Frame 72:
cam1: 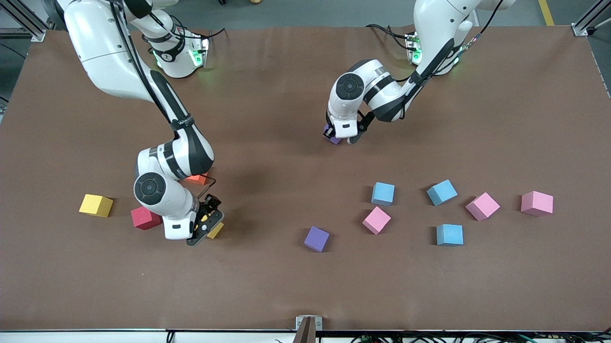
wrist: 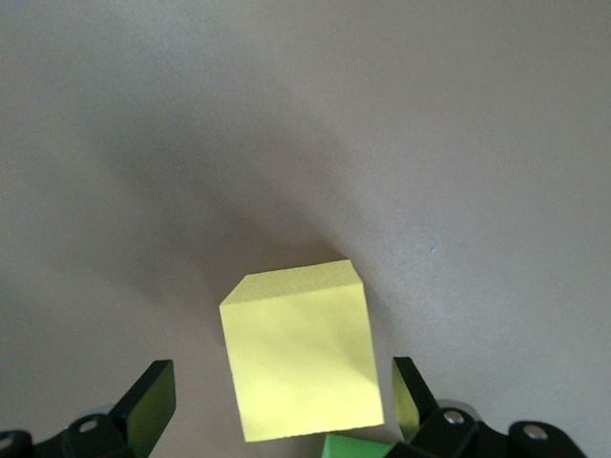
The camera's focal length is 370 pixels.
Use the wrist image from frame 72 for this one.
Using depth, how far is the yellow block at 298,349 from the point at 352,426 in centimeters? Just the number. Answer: 4.1
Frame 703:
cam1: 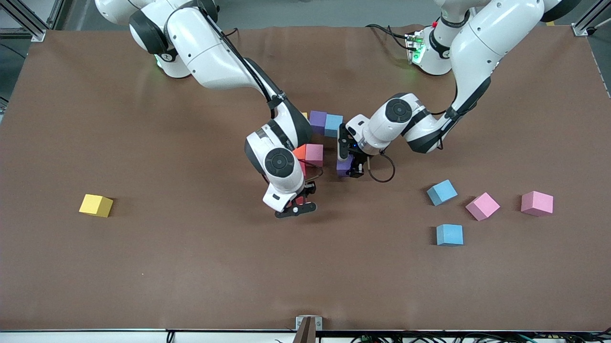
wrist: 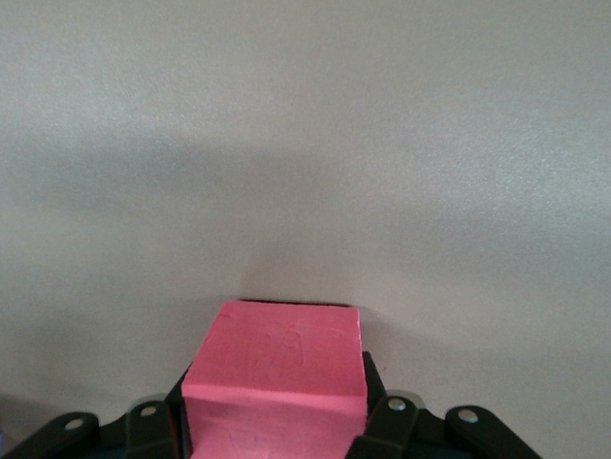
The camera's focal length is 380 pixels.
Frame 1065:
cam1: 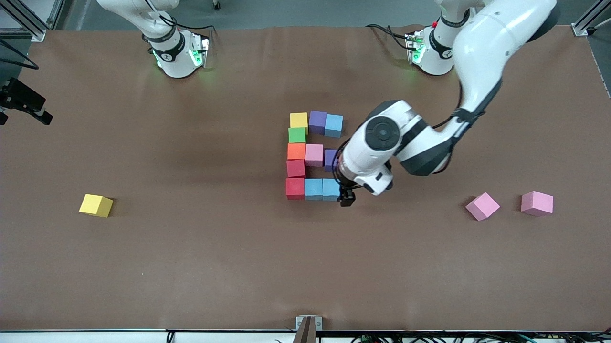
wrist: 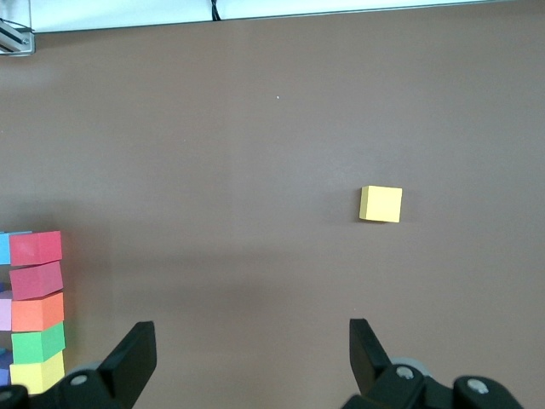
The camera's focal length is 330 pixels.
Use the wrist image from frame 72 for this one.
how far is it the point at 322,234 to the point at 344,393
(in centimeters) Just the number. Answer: 8.5
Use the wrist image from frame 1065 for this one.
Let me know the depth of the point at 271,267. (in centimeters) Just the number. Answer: 66.8
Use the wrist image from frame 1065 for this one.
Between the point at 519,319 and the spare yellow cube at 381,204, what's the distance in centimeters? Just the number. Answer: 36.7
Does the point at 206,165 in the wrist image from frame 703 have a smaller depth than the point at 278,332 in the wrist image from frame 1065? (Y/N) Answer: Y
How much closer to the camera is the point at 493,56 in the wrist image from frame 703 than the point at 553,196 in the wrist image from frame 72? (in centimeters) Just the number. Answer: 4.6
